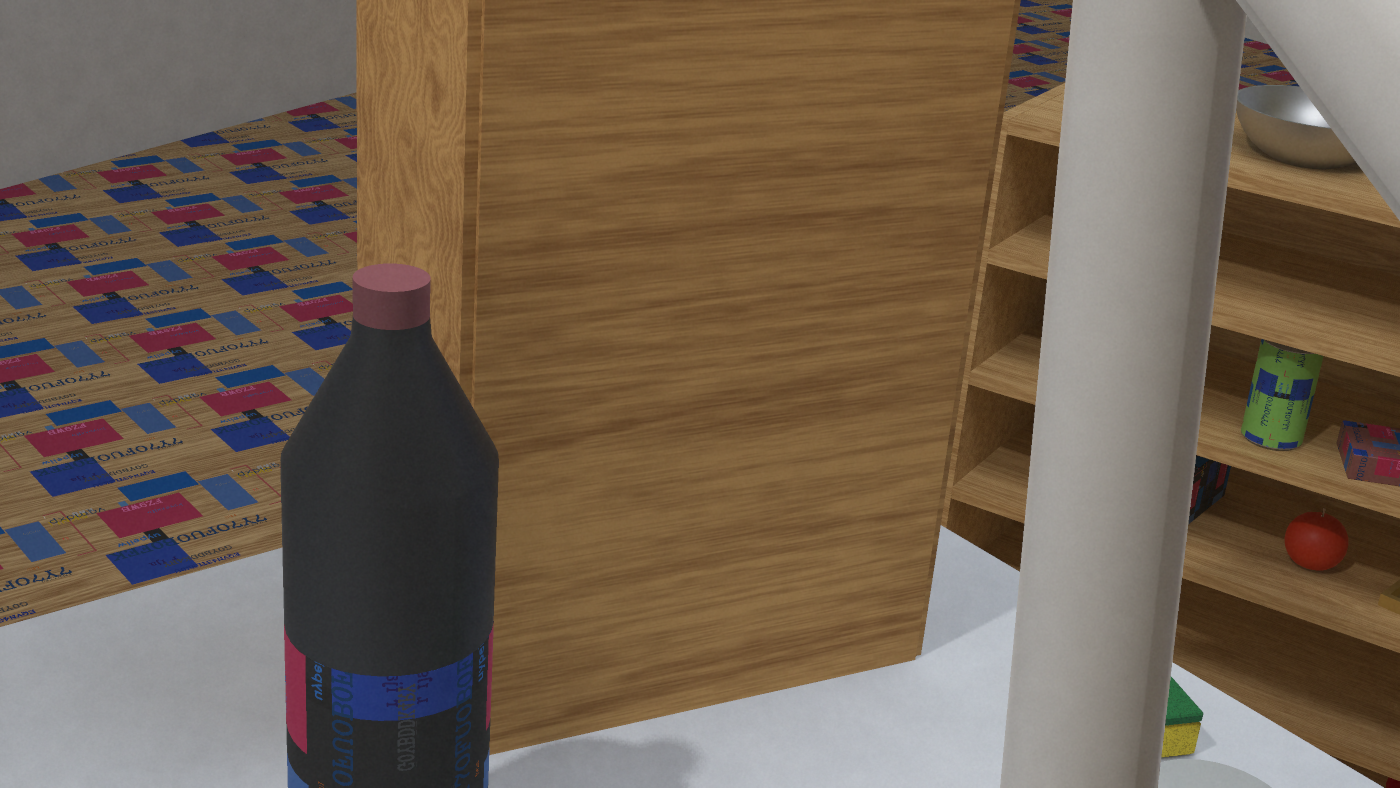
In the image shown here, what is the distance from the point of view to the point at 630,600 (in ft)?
3.083

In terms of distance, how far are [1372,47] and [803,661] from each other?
2.359 ft

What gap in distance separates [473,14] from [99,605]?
464 mm

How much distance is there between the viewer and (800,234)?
0.892 m

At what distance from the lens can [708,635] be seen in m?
0.974

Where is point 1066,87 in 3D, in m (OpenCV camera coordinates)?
(0.096, -0.081, 0.473)

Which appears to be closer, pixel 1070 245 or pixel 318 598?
pixel 1070 245

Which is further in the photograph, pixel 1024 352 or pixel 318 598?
pixel 1024 352

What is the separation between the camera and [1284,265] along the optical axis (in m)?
2.049

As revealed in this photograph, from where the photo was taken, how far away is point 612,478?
0.902 m

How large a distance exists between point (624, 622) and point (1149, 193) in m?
0.539

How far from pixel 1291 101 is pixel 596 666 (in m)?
1.314

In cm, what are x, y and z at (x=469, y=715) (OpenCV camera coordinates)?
(-9.7, 13.6, 76.1)

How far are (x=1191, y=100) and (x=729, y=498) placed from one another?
518mm

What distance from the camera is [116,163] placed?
12.910 feet

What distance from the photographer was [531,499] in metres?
0.885

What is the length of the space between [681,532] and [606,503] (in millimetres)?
51

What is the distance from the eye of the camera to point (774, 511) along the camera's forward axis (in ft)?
3.145

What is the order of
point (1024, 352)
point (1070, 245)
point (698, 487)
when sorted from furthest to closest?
point (1024, 352), point (698, 487), point (1070, 245)

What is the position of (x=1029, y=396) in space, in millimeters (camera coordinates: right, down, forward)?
(376, 3, 2052)

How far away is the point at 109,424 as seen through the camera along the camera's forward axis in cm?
281.2

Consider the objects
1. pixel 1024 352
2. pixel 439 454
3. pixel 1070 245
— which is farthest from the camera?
pixel 1024 352
